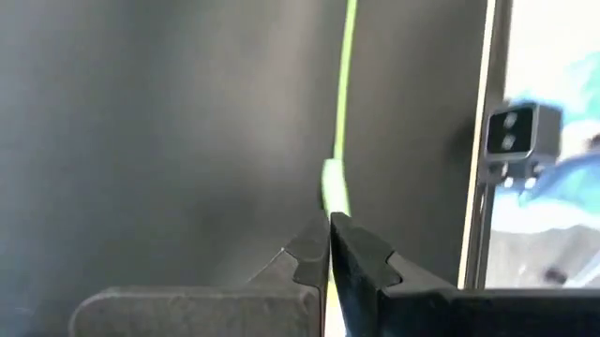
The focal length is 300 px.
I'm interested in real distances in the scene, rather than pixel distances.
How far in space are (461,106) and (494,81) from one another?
1.61 inches

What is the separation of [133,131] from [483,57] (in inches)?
11.76

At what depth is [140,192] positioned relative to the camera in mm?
216

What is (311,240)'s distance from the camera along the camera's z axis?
3.16 inches

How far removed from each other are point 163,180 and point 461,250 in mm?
250

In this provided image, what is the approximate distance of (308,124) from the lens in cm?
24.0

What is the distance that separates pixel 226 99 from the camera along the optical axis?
0.229 meters

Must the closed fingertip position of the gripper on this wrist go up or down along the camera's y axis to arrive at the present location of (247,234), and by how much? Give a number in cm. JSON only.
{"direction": "down", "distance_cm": 2.8}

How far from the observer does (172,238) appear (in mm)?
219

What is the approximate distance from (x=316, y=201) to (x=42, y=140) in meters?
0.197

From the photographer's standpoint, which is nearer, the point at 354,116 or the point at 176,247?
the point at 176,247

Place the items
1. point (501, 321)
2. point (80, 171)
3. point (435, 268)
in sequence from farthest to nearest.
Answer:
point (435, 268) → point (80, 171) → point (501, 321)

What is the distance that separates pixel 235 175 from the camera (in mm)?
229

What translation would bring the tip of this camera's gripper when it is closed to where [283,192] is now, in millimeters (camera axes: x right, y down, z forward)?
(-25, -3, 125)

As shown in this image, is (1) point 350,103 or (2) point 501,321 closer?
(2) point 501,321

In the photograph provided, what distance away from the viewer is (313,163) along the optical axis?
9.45 inches

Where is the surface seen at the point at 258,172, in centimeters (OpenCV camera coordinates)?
(-3.4, 0.1, 23.2)

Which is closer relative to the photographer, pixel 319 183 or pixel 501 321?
pixel 501 321

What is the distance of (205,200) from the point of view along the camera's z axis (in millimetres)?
224

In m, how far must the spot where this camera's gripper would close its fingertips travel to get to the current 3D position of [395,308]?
0.059

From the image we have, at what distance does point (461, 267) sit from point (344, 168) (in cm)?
13.6

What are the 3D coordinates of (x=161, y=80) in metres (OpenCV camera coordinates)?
(-0.103, -0.067, 0.221)

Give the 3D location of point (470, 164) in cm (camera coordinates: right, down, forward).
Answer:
(14.7, -0.6, 26.6)

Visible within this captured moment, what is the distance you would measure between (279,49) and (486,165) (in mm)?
200

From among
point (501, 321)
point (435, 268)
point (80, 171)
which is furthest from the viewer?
point (435, 268)

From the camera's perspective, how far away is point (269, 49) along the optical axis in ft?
0.776

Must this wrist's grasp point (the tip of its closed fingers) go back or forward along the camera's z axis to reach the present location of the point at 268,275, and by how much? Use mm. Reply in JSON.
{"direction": "back", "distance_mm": 47}
